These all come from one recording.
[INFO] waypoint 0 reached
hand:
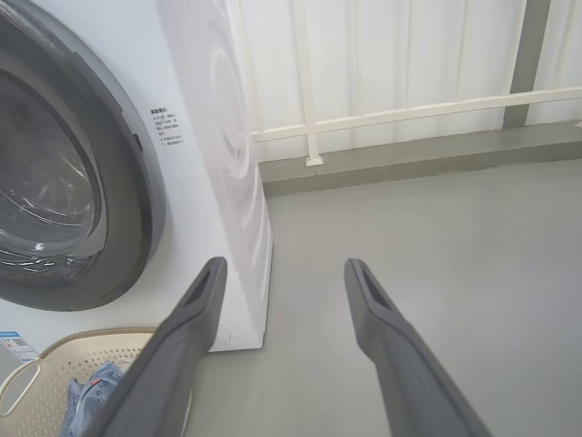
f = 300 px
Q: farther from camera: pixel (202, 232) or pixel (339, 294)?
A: Pixel (339, 294).
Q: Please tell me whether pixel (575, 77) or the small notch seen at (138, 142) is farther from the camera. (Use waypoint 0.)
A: Pixel (575, 77).
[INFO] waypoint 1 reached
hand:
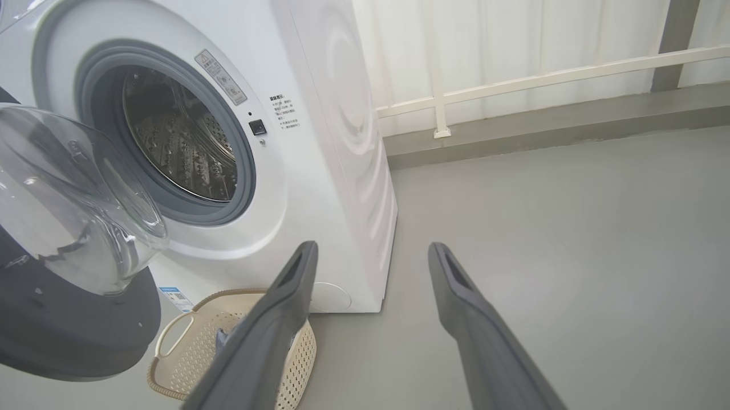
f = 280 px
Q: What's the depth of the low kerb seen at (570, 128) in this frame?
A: 103.3 cm.
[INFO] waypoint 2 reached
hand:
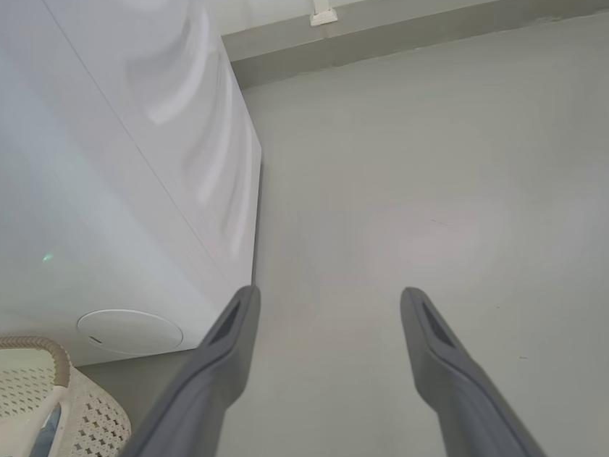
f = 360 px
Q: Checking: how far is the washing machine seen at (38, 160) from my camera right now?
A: 24.3 cm.
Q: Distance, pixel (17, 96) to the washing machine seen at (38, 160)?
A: 4.3 cm.
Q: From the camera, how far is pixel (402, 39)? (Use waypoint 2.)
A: 94.2 cm.
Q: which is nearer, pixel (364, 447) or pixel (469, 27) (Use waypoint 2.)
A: Pixel (364, 447).
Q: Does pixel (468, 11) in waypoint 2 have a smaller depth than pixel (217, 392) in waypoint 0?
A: Nope.
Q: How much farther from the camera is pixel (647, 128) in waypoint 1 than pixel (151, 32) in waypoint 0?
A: 63.4 cm.
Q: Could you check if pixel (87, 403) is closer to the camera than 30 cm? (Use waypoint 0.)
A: Nope.
